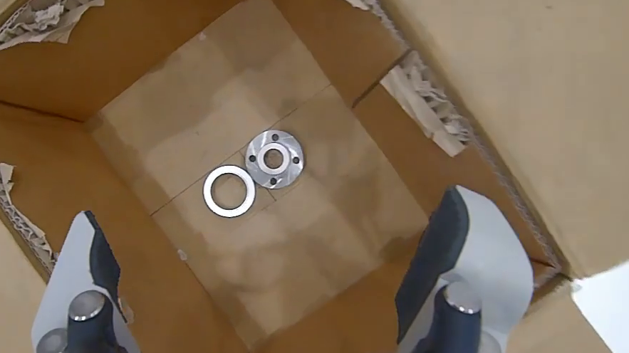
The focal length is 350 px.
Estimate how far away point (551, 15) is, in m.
0.166
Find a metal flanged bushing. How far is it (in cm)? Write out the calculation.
Pixel: (273, 161)
Endpoints: (258, 134), (290, 183)
Span in the image = √((290 - 258)² + (183 - 134)²) = 59 px
Physical span ≈ 5.6 cm
Distance from the camera = focal length × physical span / span in the image = 350 × 5.6 / 59 = 33.2 cm
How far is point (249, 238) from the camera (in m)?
0.339
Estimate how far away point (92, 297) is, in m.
0.084
